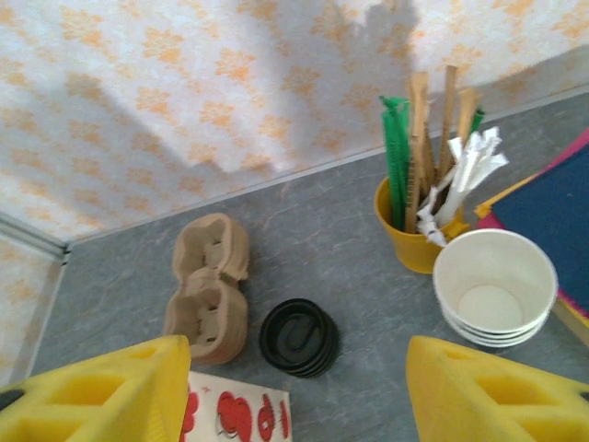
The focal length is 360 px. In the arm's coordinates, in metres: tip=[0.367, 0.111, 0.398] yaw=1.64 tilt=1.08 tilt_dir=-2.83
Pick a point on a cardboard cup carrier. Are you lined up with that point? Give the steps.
Cardboard cup carrier: pixel (210, 295)
Going straight down, the gripper lands at: (447, 425)
Error right in the image ≈ -0.276 m
Error up in the image ≈ 0.164 m
Image right, in the arm's axes = (cos(yaw), sin(yaw)) = (cos(1.64), sin(1.64)) = (-0.069, 0.998)
Image up, in the arm's axes = (-sin(yaw), cos(yaw)) = (-0.998, -0.069)
Move = error right * image right + error up * image up = -0.276 * (-0.069, 0.998) + 0.164 * (-0.998, -0.069) = (-0.145, -0.287) m
Goal = tip + move = (0.367, 0.111) + (-0.145, -0.287) = (0.222, -0.176) m
Distance to move = sqrt((-0.145)^2 + (-0.287)^2) = 0.322 m
Lined up (within 0.02 m)? 0.322 >= 0.02, so no
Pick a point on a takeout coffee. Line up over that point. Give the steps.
Takeout coffee: pixel (299, 337)
Going straight down, the gripper lands at: (447, 425)
Error right in the image ≈ -0.149 m
Error up in the image ≈ 0.098 m
Image right, in the arm's axes = (cos(yaw), sin(yaw)) = (cos(1.64), sin(1.64)) = (-0.069, 0.998)
Image up, in the arm's axes = (-sin(yaw), cos(yaw)) = (-0.998, -0.069)
Move = error right * image right + error up * image up = -0.149 * (-0.069, 0.998) + 0.098 * (-0.998, -0.069) = (-0.088, -0.155) m
Goal = tip + move = (0.367, 0.111) + (-0.088, -0.155) = (0.279, -0.044) m
Distance to move = sqrt((-0.088)^2 + (-0.155)^2) = 0.178 m
Lined up before moving (within 0.02 m)? 0.178 >= 0.02, so no
